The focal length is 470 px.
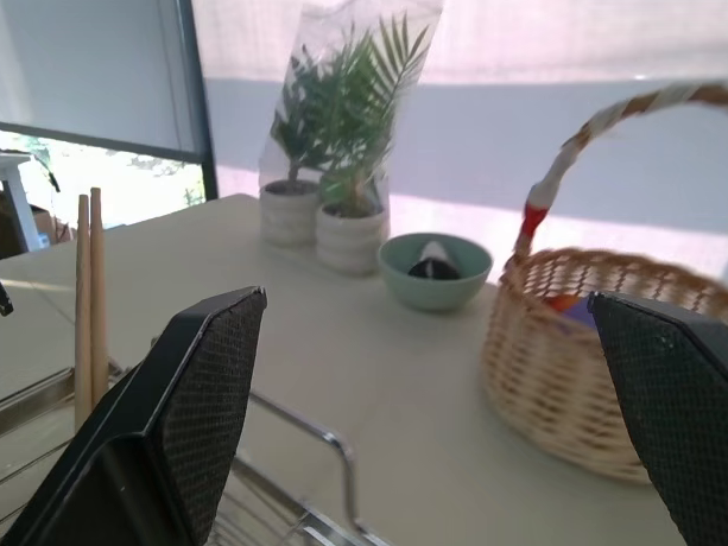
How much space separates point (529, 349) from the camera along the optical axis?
331 mm

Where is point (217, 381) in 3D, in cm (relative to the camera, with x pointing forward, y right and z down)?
(7.6, -2.4, 1.8)

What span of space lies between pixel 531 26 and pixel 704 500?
25.80 inches

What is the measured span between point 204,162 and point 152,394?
1.130m

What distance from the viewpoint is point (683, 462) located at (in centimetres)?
7.3

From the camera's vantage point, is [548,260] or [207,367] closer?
[207,367]

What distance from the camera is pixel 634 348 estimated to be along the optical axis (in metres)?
0.086

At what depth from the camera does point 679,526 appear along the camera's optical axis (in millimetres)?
74

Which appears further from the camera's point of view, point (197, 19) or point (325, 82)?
point (197, 19)

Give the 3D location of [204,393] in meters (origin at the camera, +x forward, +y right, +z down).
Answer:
(0.071, -0.024, 0.018)

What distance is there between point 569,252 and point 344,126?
0.956 ft

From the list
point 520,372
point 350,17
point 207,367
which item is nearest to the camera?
point 207,367

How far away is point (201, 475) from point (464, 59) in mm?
696

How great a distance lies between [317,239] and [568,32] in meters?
0.405

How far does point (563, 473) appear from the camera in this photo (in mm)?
332

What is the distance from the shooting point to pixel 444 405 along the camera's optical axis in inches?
15.58

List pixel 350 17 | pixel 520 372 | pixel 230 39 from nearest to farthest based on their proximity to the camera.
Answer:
pixel 520 372 < pixel 350 17 < pixel 230 39

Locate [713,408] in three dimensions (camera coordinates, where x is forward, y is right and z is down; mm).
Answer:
(67, 50, 19)

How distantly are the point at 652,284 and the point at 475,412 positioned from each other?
19.5cm

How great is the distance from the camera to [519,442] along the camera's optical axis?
35.7 cm

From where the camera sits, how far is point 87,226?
216mm

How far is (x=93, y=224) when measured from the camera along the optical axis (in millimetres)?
218

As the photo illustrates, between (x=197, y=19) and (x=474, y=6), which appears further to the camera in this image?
(x=197, y=19)
